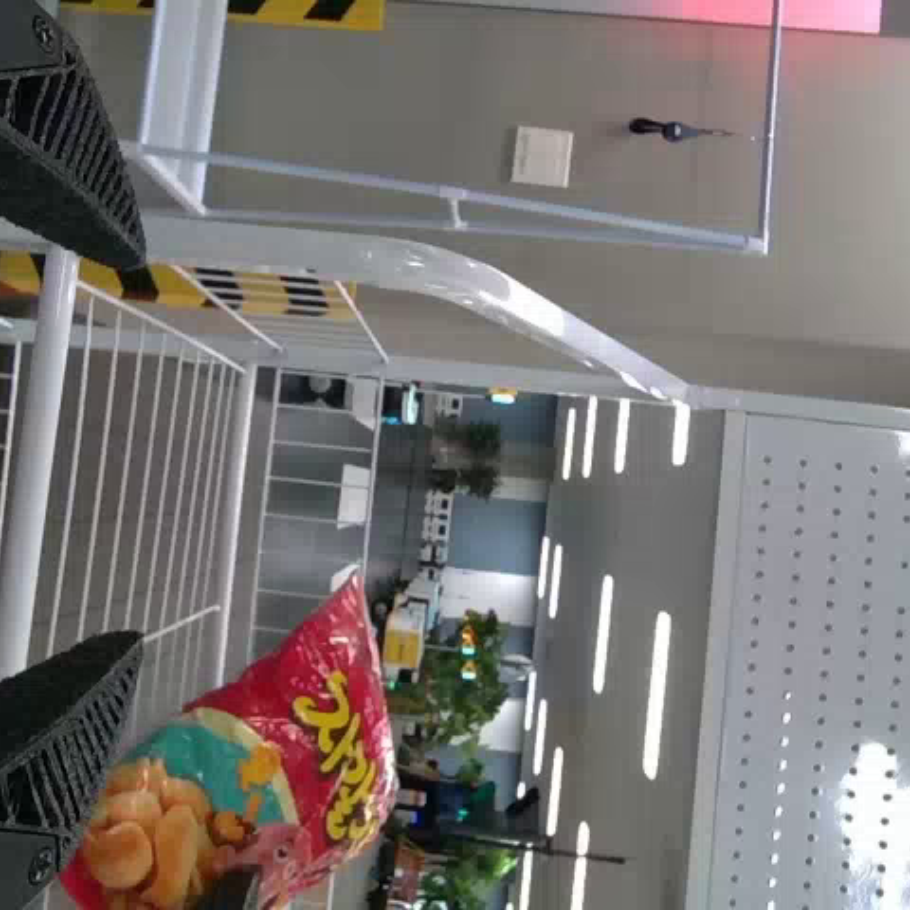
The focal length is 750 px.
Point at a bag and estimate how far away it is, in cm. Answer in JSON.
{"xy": [308, 732], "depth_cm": 41.0}
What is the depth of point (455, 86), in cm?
159.7
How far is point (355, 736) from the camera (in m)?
0.43
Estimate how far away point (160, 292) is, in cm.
161.7
